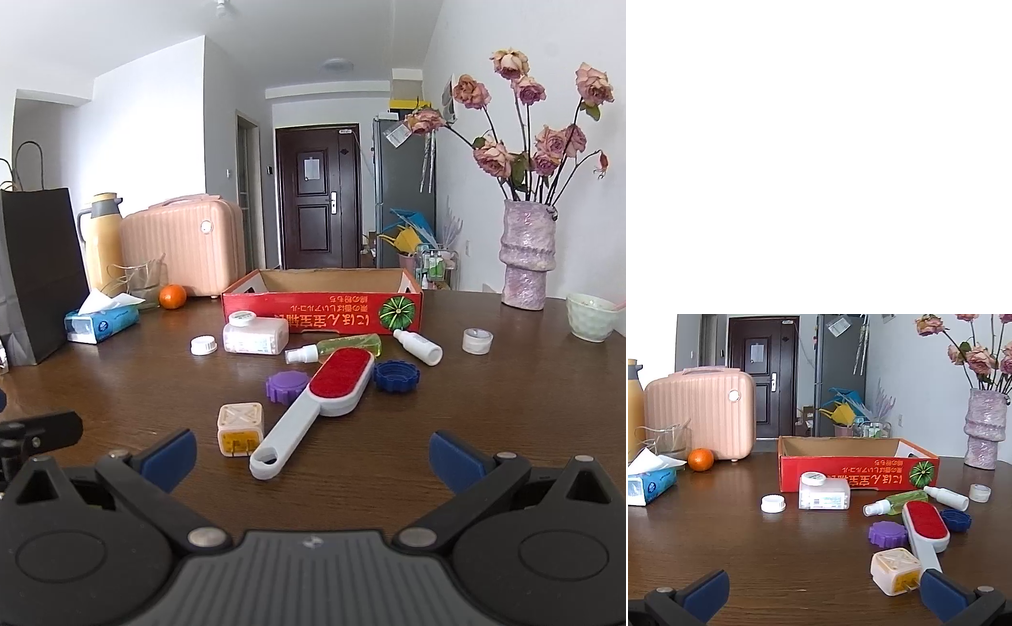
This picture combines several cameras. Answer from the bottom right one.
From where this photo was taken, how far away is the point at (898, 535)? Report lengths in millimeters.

Around 385 mm

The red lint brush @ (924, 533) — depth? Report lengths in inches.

Around 14.5 in

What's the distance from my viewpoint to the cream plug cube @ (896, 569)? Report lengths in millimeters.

Around 283 mm

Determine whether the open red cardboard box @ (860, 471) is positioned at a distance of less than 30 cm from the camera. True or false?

False

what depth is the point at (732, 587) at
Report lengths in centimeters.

Around 29.5 cm

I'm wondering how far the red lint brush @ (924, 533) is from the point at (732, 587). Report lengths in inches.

Around 9.6 in

